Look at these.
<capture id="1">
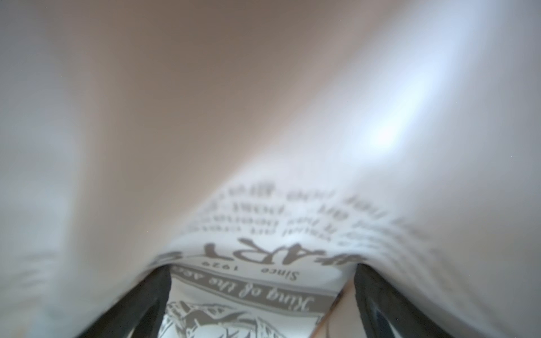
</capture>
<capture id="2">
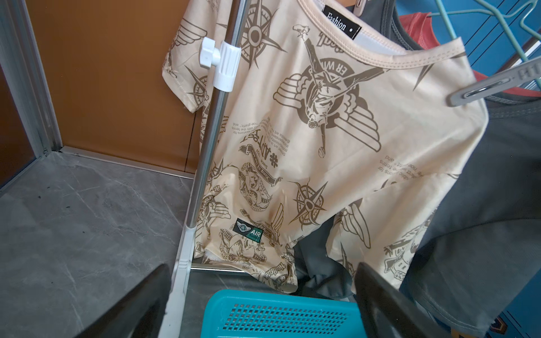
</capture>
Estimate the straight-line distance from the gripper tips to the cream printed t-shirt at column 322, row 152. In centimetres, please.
22 cm
